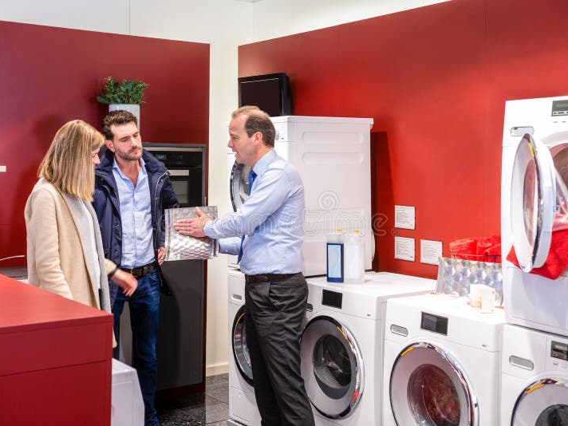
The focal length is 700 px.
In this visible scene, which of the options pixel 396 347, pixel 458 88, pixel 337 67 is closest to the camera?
pixel 396 347

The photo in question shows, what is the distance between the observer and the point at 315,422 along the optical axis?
12.2 ft

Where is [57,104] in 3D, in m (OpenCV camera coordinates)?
(-1.55, -0.74, 4.76)

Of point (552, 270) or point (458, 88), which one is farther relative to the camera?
point (458, 88)

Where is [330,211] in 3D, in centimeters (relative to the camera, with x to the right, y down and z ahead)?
(26, -1, 396)

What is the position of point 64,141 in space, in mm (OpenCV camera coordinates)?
(-925, -300, 2926)

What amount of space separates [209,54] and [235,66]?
39cm

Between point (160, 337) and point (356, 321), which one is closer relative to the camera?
point (356, 321)

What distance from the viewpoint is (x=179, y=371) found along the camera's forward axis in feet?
16.0

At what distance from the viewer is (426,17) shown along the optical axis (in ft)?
13.0

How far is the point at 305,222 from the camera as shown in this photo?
3.87 m

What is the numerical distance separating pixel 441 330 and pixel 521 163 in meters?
0.82

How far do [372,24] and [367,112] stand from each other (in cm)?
54

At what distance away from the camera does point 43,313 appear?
141 centimetres

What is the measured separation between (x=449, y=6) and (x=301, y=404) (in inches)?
89.0

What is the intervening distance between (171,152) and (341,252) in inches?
62.6

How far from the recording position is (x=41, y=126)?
15.4ft

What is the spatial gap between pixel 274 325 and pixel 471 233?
3.95 ft

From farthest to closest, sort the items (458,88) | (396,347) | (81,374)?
(458,88) → (396,347) → (81,374)

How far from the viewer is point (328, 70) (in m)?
4.71

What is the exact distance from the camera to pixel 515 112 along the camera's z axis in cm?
276

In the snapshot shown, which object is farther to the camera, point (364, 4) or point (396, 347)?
point (364, 4)

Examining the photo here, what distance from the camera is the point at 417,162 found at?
4.06 metres
